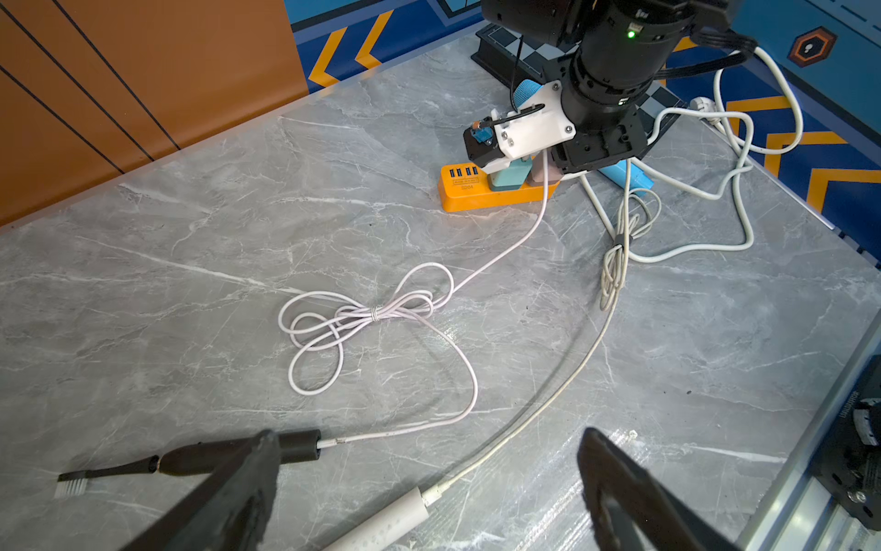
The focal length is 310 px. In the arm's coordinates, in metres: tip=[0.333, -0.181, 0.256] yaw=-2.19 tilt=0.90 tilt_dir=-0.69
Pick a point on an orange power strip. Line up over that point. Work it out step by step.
Orange power strip: pixel (466, 192)
Where the gripper would land: (410, 429)
Offset right in the image: about 0.064 m
Offset up in the image: about 0.256 m
Image right, in the arm's axes = (cos(yaw), sin(yaw)) = (cos(-2.19), sin(-2.19)) = (-0.580, -0.814)
Image up, in the arm's axes = (-sin(yaw), cos(yaw)) = (0.814, -0.580)
Move = offset right * image right + offset up * image up = 0.064 * (-0.580, -0.814) + 0.256 * (0.814, -0.580) = (0.171, -0.201) m
Target = tip + move = (0.333, -0.181) + (0.171, -0.201) = (0.504, -0.382) m
Distance to move = sqrt(0.171^2 + (-0.201)^2) = 0.264 m
Lined up to begin with (within 0.02 m)? 0.264 >= 0.02, so no
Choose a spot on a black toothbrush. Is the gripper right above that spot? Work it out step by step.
Black toothbrush: pixel (197, 458)
Where the gripper would land: (410, 429)
Offset right in the image: about -0.188 m
Offset up in the image: about -0.021 m
Image right, in the arm's axes = (cos(yaw), sin(yaw)) = (cos(-2.19), sin(-2.19)) = (-0.580, -0.814)
Image up, in the arm's axes = (-sin(yaw), cos(yaw)) = (0.814, -0.580)
Move = offset right * image right + offset up * image up = -0.188 * (-0.580, -0.814) + (-0.021) * (0.814, -0.580) = (0.092, 0.165) m
Target = tip + move = (0.333, -0.181) + (0.092, 0.165) = (0.425, -0.016) m
Distance to move = sqrt(0.092^2 + 0.165^2) = 0.189 m
Lined up (within 0.02 m)? 0.189 >= 0.02, so no
